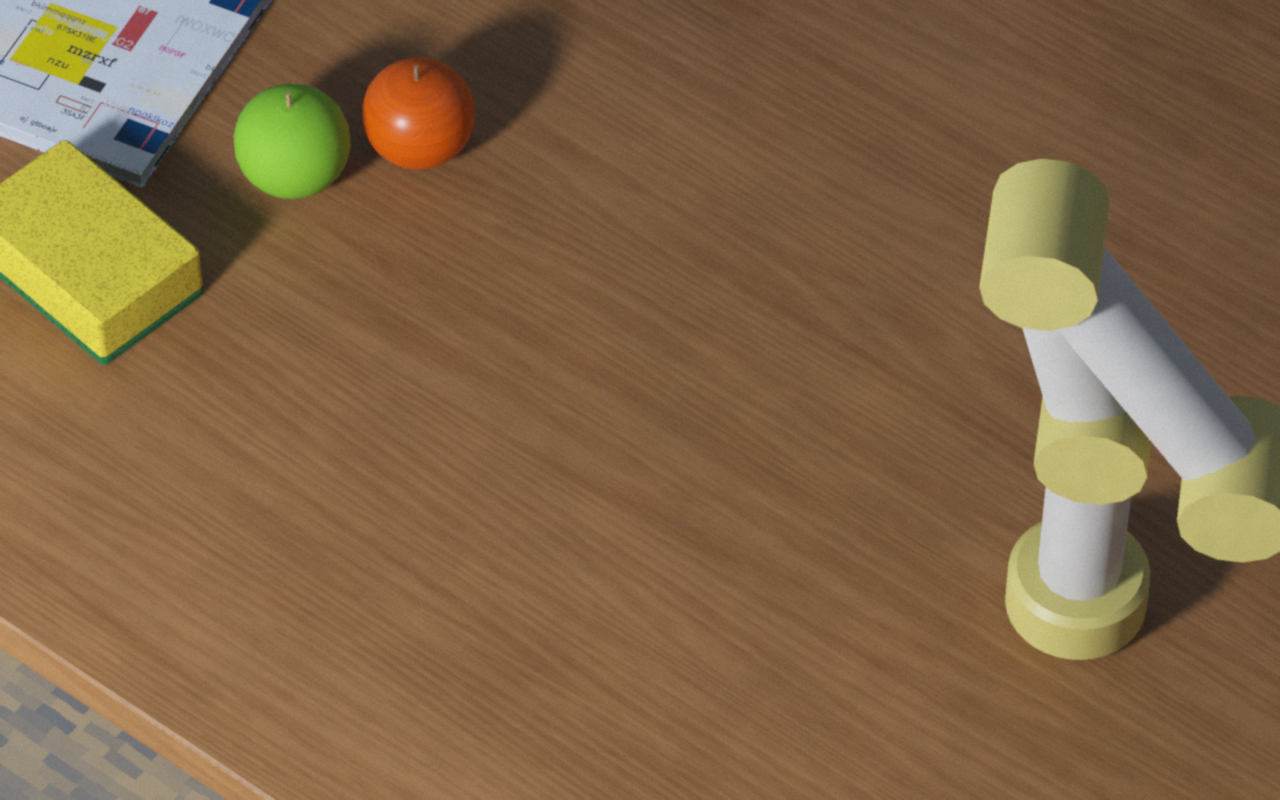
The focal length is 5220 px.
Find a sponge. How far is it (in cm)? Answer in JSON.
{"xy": [92, 253], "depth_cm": 279.4}
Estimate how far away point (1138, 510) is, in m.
2.74
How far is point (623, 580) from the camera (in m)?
2.71
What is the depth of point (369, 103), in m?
2.85
